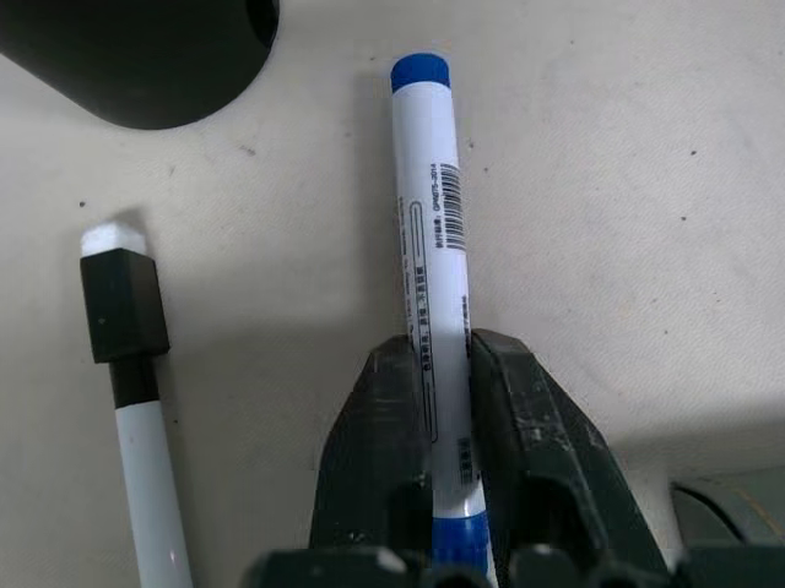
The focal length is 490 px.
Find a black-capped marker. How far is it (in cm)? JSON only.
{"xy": [126, 369], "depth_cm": 10.8}
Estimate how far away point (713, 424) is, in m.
0.109
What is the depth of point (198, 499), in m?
0.114
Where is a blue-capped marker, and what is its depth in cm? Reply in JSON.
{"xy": [428, 208], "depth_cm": 9.8}
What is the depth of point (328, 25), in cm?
12.6
